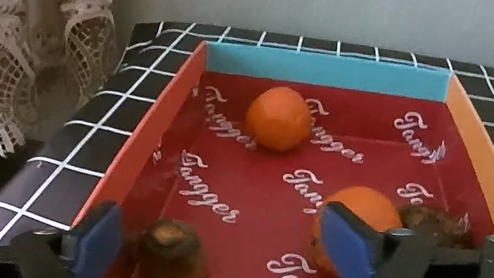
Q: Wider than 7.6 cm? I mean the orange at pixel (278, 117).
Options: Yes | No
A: No
